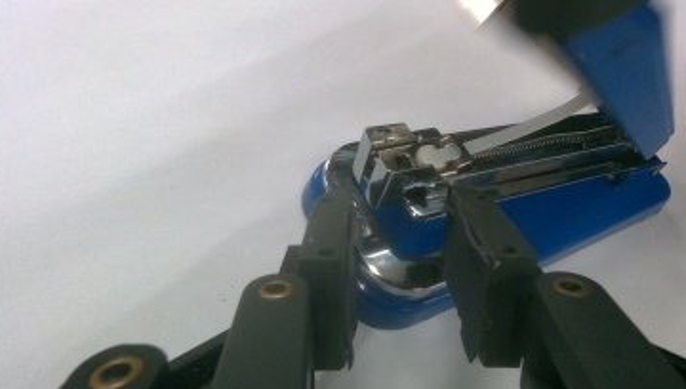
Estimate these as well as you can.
Point to a blue metal-and-plastic stapler, then give the depth in meters.
<574, 214>, 0.127 m
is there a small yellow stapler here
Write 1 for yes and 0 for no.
0
Work out how far pixel <435, 119> is from the camera's viewpoint.
~0.175 m
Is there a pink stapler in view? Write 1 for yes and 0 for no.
0
How far from the camera would you say pixel <673, 138> is?
~0.192 m
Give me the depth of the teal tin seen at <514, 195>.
not in view
